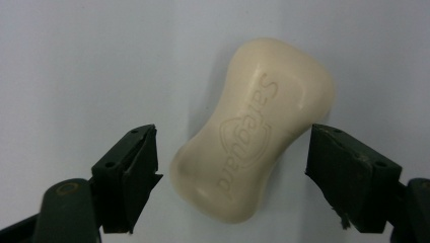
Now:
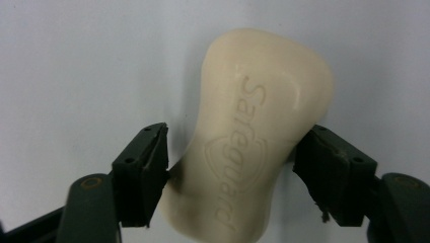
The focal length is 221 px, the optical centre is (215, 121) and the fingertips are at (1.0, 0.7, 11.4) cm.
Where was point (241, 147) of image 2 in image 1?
[250, 129]
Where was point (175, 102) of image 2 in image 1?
[198, 95]
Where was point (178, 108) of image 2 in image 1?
[201, 100]
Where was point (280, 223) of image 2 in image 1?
[274, 213]
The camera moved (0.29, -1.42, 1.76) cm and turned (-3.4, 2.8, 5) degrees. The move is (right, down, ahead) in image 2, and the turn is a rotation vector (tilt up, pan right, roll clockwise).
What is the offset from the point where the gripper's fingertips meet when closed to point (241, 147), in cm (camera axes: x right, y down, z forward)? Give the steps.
Match in image 1: (250, 129)
Lens distortion: small
Corrected for the turn = (250, 129) rotated by (3.4, -2.8, -5) degrees = (239, 113)
Disparity in y = 113 - 147 = -34 px
Pixels from centre = 113 - 121 = -8 px
Depth = (focal length · move down - pixels from centre · move ahead) / disparity = (221 · (-1.42) - (-8) · 1.76) / (-34) = (-313.82 - (-14.08)) / (-34) = -299.74 / (-34) = 8.8 cm
Right of the camera = (x - centre x) · depth / focal length = (241 - 215) · 8.8 / 221 = 1.0 cm
Down from the camera = (y - centre y) · depth / focal length = (147 - 121) · 8.8 / 221 = 1.0 cm
From the fingertips = (right, down, depth) - fingertips = (1.0, 1.0, 8.8) - (1.0, 0.7, 11.4) = (0.0, 0.3, -2.6) cm
Would the fingertips close on that exact spot? yes
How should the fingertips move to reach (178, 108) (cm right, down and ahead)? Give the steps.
Match in image 1: (201, 100)
Lens distortion: small
Corrected for the turn = (201, 100) rotated by (3.4, -2.8, -5) degrees = (188, 88)
Disparity in y = 88 - 108 = -20 px
Pixels from centre = 88 - 121 = -33 px
Depth = (focal length · move down - pixels from centre · move ahead) / disparity = (221 · (-1.42) - (-33) · 1.76) / (-20) = (-313.82 - (-58.08)) / (-20) = -255.74 / (-20) = 12.8 cm
Right of the camera = (x - centre x) · depth / focal length = (178 - 215) · 12.8 / 221 = -2.1 cm
Down from the camera = (y - centre y) · depth / focal length = (108 - 121) · 12.8 / 221 = -0.8 cm
From the fingertips = (right, down, depth) - fingertips = (-2.1, -0.8, 12.8) - (1.0, 0.7, 11.4) = (-3.1, -1.5, 1.4) cm
Would the fingertips close on that exact spot? no
